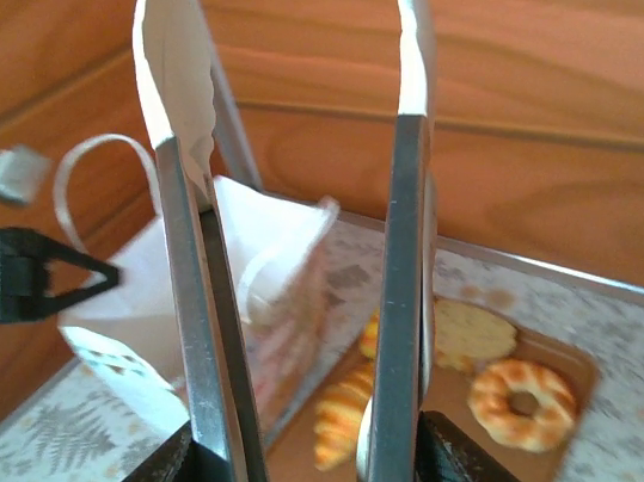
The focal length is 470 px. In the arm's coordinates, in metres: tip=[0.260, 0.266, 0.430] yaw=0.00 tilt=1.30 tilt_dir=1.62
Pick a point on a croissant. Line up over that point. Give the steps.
Croissant: at (344, 401)
Spot straight below the gripper: below the image
Offset right in the image: about -0.040 m
Offset up in the image: about 0.240 m
Image right, in the arm's axes = (cos(yaw), sin(yaw)) = (cos(0.00), sin(0.00)) = (1.000, 0.000)
Image up, in the arm's axes = (-sin(yaw), cos(yaw)) = (0.000, 1.000)
Move = offset right * image right + offset up * image up = -0.040 * (1.000, 0.000) + 0.240 * (0.000, 1.000) = (-0.040, 0.240) m
New position = tip + move = (0.260, 0.266) + (-0.040, 0.240) = (0.220, 0.506) m
Length of the move = sqrt((-0.040)^2 + 0.240^2) = 0.243 m
Lined up to begin with (within 0.02 m)? 0.243 >= 0.02, so no
